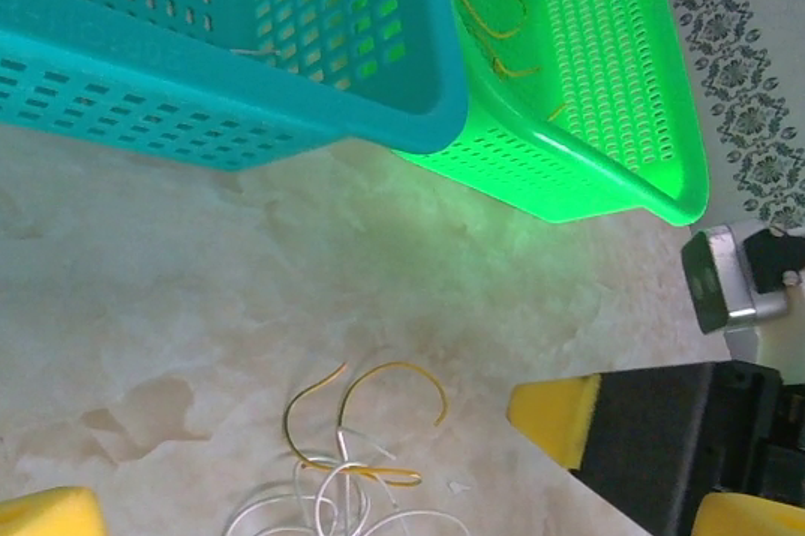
Starting from the centre of the picture, which direction leads away from the green basket located at (588,113), right or left?
Answer: left
After exchanging the two side halves of this picture, would the right half contain the part of the light blue basket located at (119,60)?
Answer: yes
